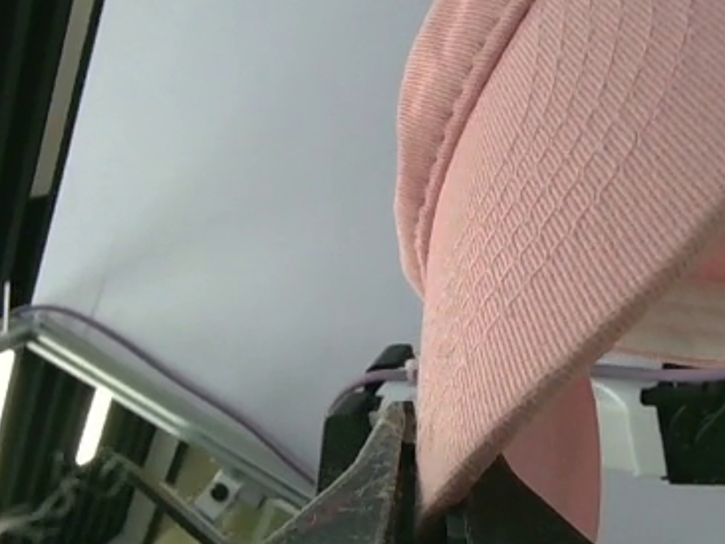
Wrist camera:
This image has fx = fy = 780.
> Please report the distance between the lens and the spot at pixel (187, 296). Measure in cm. Number only.
98.2
> Please report the distance between the lens and the spot at pixel (493, 378). Measure in cm. Number only.
9.7
> Please report the distance between the lens and the spot at pixel (318, 413). Measure in cm. Number only.
95.6
> Please report the distance between the lens and the spot at pixel (366, 145). Measure in cm. Number only.
82.3
> Please report the distance between the lens and the spot at pixel (40, 328). Measure in cm. Number only.
106.7
